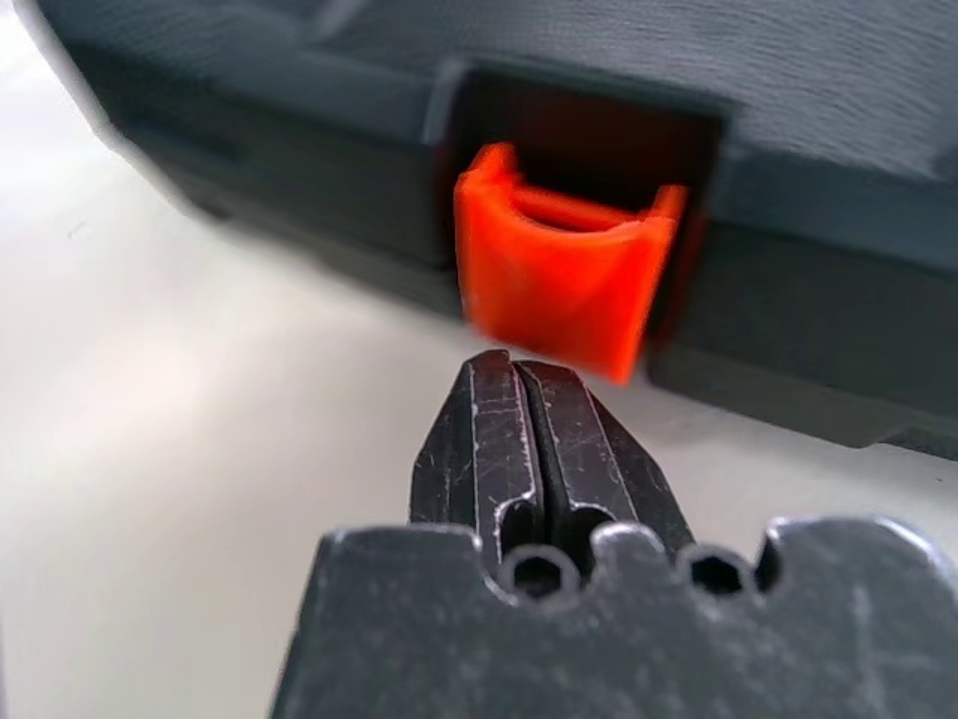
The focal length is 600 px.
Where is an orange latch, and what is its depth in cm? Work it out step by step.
Position in the image: (560, 270)
Endpoints: (457, 225), (655, 286)
Size in pixels = sqrt((655 - 457)^2 + (286 - 225)^2) = 207 px
Physical size: about 2.9 cm
Distance = focal length * physical size / size in pixels = 600 * 2.9 / 207 = 8.4 cm
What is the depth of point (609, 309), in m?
0.082
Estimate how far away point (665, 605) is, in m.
0.045
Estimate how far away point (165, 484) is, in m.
0.125
